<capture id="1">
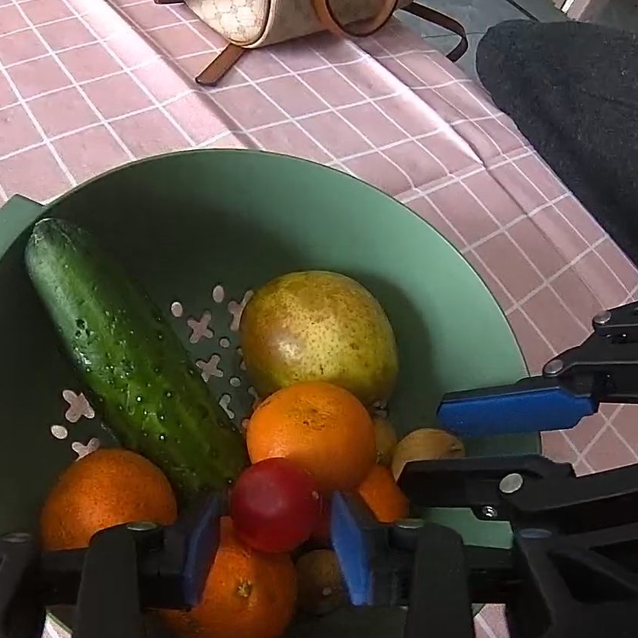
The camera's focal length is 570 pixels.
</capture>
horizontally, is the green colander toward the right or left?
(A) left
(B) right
A
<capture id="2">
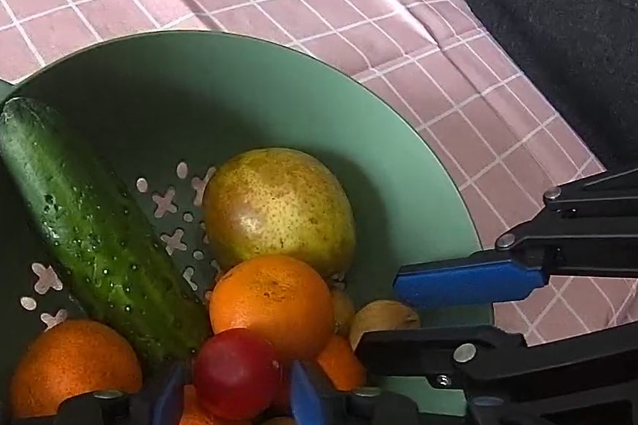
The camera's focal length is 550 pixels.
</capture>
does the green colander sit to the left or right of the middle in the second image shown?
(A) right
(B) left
B
